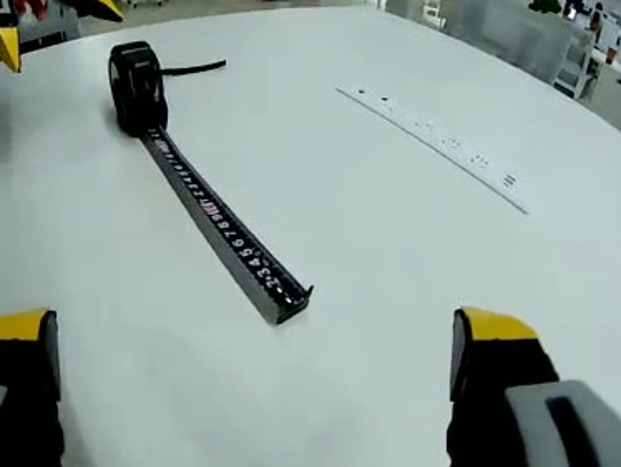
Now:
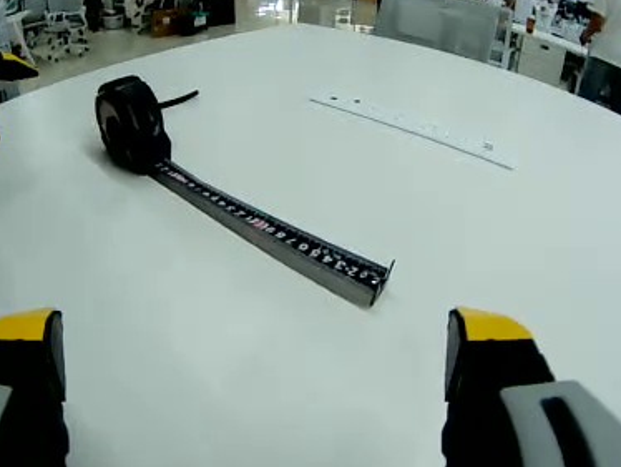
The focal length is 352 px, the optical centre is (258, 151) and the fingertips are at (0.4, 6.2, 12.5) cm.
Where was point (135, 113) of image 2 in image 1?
[133, 79]
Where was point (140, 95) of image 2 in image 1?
[143, 62]
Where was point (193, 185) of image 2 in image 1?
[172, 156]
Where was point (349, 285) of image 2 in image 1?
[263, 296]
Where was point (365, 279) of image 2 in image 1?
[281, 295]
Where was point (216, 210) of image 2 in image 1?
[181, 186]
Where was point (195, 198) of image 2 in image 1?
[169, 170]
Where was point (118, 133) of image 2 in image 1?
[120, 95]
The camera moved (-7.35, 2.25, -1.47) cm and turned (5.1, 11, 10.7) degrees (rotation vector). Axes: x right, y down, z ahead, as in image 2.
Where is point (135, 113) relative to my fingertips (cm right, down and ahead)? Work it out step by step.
Same point in image 1: (133, 79)
Lens distortion: small
Corrected for the turn = (133, 79) rotated by (-5.1, -11, -10.7) degrees = (43, 139)
Disparity in x = 43 − 135 = -92 px
Pixels from centre = 43 − 258 = -215 px
Depth = (focal length × move right − pixels from centre × move ahead) ÷ disparity = (352 × (-7.35) − (-215) × (-1.47)) ÷ (-92) = (-2587.2 − 316.05) ÷ (-92) = -2903.25 ÷ (-92) = 31.6 cm
Right of the camera ≈ -11.6 cm
Down from the camera ≈ -3.5 cm
Offset = (right, down, depth) − fingertips = (-11.6, -3.5, 31.6) − (0.4, 6.2, 12.5) = (-12.0, -9.7, 19.1) cm
If I closed now, would that point be between the fingertips? no
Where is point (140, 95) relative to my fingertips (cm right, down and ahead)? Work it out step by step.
Same point in image 1: (143, 62)
Lens distortion: small
Corrected for the turn = (143, 62) rotated by (-5.1, -11, -10.7) degrees = (52, 119)
Disparity in x = 52 − 140 = -88 px
Pixels from centre = 52 − 258 = -206 px
Depth = (focal length × move right − pixels from centre × move ahead) ÷ disparity = (352 × (-7.35) − (-206) × (-1.47)) ÷ (-88) = (-2587.2 − 302.82) ÷ (-88) = -2890.02 ÷ (-88) = 32.8 cm
Right of the camera ≈ -11.6 cm
Down from the camera ≈ -5.4 cm
Offset = (right, down, depth) − fingertips = (-11.6, -5.4, 32.8) − (0.4, 6.2, 12.5) = (-12.0, -11.6, 20.3) cm
If I closed now, would that point be between the fingertips? no
